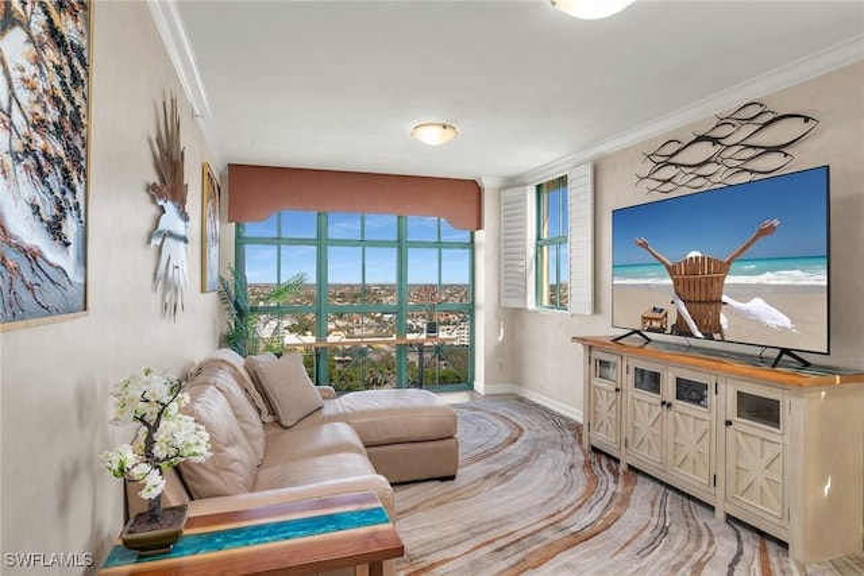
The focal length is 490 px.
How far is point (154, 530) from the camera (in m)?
1.259
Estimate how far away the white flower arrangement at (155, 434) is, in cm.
130.2
